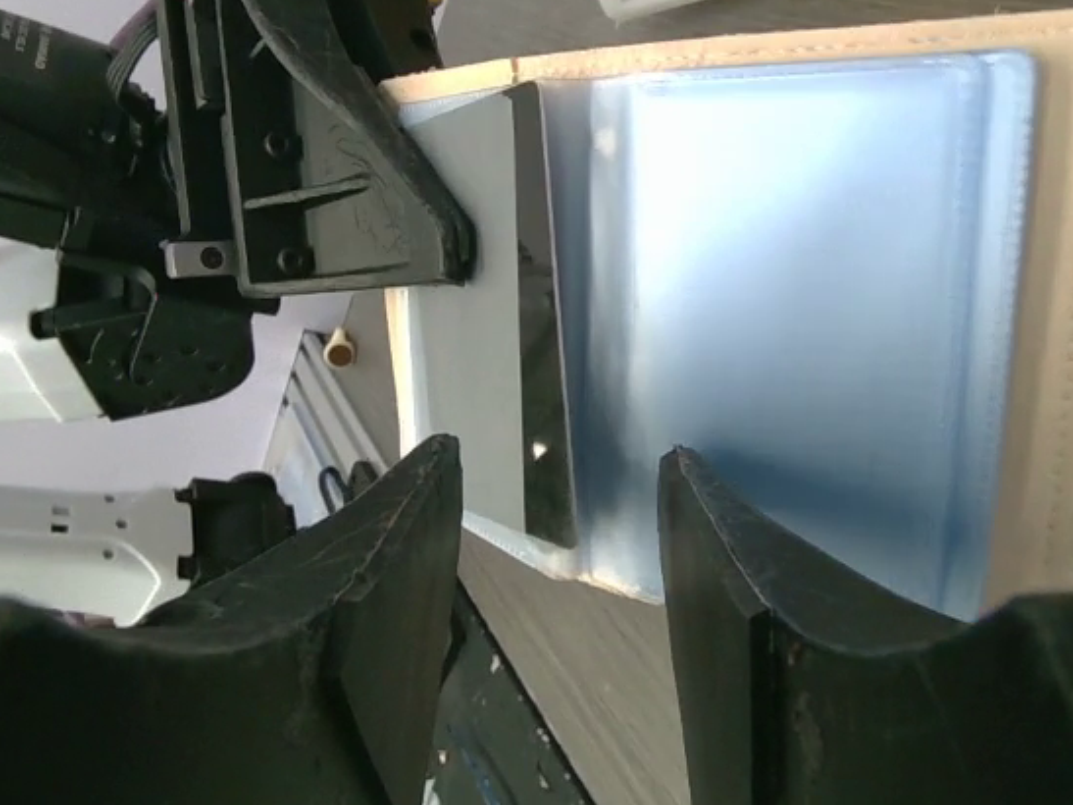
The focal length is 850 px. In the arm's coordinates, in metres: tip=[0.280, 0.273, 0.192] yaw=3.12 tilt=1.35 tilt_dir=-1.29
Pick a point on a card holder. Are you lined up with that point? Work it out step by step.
Card holder: pixel (838, 277)
Going straight down, the gripper lands at: (602, 460)
Error right in the image ≈ 0.054 m
Error up in the image ≈ 0.017 m
Image right, in the arm's axes = (cos(yaw), sin(yaw)) = (cos(3.12), sin(3.12)) = (-1.000, 0.022)
Image up, in the arm's axes = (-sin(yaw), cos(yaw)) = (-0.022, -1.000)
Move = error right * image right + error up * image up = 0.054 * (-1.000, 0.022) + 0.017 * (-0.022, -1.000) = (-0.054, -0.016) m
Goal = tip + move = (0.280, 0.273) + (-0.054, -0.016) = (0.226, 0.257) m
Length of the move = sqrt((-0.054)^2 + (-0.016)^2) = 0.056 m
Lined up (within 0.02 m)? 0.056 >= 0.02, so no
